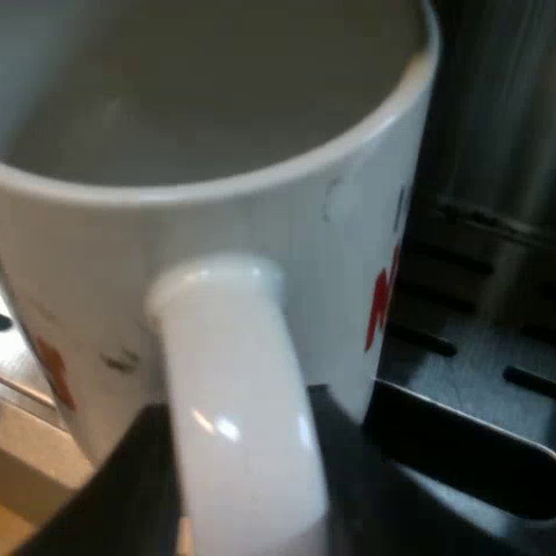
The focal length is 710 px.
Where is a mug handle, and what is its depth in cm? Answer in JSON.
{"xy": [238, 394], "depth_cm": 8.6}
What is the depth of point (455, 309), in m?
0.198
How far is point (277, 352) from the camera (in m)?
0.090
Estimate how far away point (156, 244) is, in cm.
9.7
